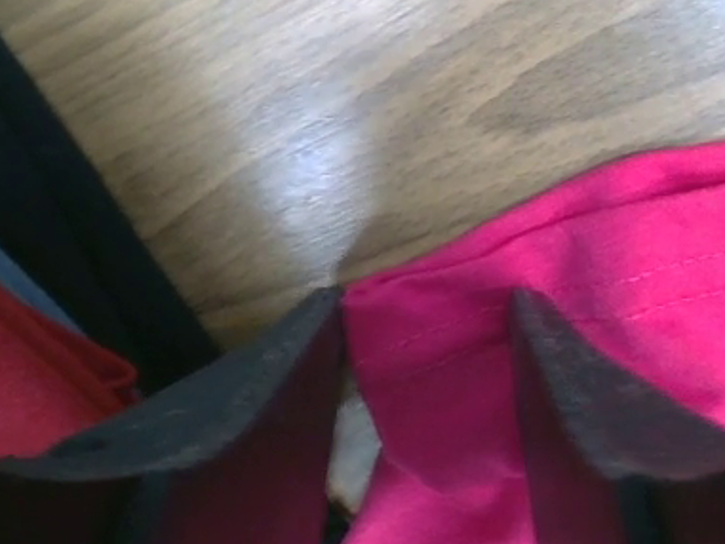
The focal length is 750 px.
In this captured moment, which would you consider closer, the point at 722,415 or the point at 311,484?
the point at 311,484

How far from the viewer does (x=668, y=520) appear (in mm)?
47

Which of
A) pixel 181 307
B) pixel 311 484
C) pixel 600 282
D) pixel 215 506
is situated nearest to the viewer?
pixel 215 506

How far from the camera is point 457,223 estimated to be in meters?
0.147

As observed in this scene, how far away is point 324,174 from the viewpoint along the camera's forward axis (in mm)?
148

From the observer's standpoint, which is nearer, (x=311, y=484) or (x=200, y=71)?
(x=311, y=484)

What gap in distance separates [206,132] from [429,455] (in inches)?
3.09

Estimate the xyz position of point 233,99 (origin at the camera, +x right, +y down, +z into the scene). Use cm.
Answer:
(-2.5, -3.4, 14.6)

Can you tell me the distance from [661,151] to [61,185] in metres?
0.116

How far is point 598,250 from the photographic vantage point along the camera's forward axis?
0.452ft

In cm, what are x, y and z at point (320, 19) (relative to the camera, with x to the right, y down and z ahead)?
(-0.8, -4.7, 13.8)

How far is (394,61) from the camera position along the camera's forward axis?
0.138 metres

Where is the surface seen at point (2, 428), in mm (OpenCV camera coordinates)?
(-44, 19, 100)

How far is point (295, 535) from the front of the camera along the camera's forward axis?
0.107 metres

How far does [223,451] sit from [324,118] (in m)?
0.084

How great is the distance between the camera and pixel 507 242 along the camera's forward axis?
0.143 m

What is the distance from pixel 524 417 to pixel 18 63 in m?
0.117

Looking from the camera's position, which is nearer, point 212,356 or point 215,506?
point 215,506

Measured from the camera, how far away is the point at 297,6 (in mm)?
138

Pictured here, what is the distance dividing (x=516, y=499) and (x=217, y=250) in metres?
0.080

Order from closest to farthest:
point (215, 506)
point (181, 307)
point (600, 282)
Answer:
point (215, 506)
point (600, 282)
point (181, 307)

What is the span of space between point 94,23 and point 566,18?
0.090 metres

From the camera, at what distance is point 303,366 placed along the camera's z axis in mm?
110
